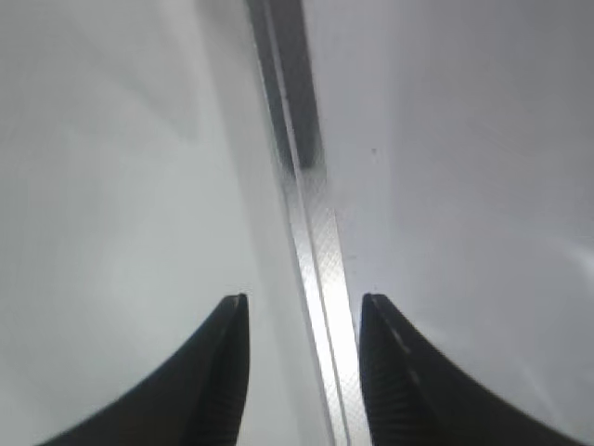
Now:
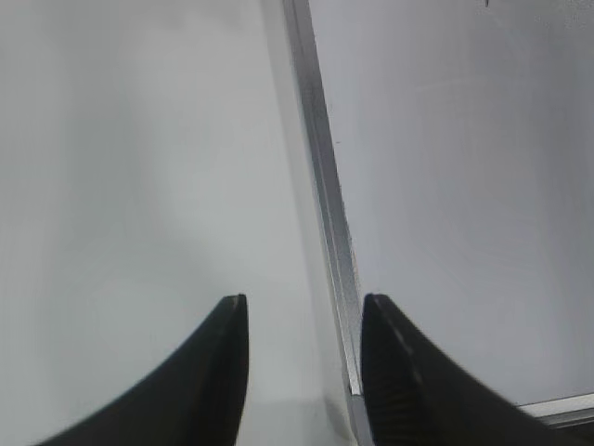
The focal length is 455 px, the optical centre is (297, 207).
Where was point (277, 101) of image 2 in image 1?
[239, 177]
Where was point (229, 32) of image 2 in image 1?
[121, 22]
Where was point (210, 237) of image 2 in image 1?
hidden
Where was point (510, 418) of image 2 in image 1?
on the gripper
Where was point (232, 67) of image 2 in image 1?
[137, 106]
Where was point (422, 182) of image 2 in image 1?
[495, 309]
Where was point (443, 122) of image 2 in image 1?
[551, 213]
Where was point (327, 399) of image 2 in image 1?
out of view
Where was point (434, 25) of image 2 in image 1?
[581, 20]
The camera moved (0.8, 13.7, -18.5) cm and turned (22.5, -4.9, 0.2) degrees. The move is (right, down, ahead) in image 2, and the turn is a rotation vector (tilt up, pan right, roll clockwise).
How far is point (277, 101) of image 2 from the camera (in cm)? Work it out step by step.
Same point in image 1: (239, 177)
Lens distortion: small
Corrected for the turn = (239, 177) rotated by (-22.5, 4.9, -0.2) degrees = (277, 361)
Disparity in y = 361 - 101 = 260 px
Pixels from centre = 361 - 207 = 154 px
Depth = (focal length × move down - pixels from centre × move ahead) / disparity = (455 × 13.7 - 154 × (-18.5)) / 260 = (6233.5 - (-2849)) / 260 = 9082.5 / 260 = 34.9 cm
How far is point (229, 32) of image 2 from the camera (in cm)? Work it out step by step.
Same point in image 1: (121, 22)
Lens distortion: small
Corrected for the turn = (121, 22) rotated by (-22.5, 4.9, -0.2) degrees = (175, 213)
Disparity in y = 213 - 32 = 181 px
Pixels from centre = 213 - 207 = 6 px
Depth = (focal length × move down - pixels from centre × move ahead) / disparity = (455 × 13.7 - 6 × (-18.5)) / 181 = (6233.5 - (-111)) / 181 = 6344.5 / 181 = 35.1 cm
